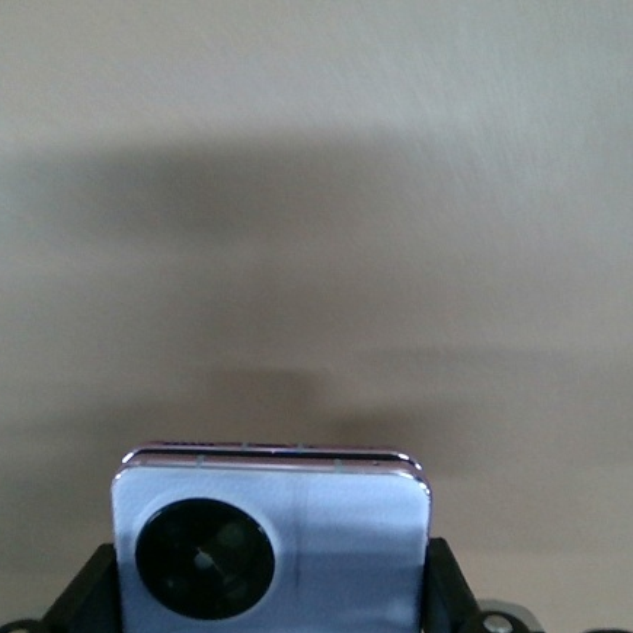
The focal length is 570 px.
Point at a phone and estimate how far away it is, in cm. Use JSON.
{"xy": [269, 560], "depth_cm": 12.9}
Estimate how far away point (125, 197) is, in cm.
19.5
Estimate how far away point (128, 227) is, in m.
0.198
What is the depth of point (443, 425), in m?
0.215
